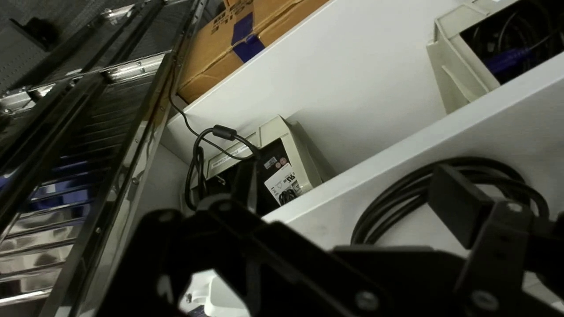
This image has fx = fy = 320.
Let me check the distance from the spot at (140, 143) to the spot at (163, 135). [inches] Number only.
4.0
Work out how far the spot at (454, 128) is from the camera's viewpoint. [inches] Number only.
8.0
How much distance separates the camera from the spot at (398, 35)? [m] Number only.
0.506
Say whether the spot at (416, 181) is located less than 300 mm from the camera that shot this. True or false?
True.
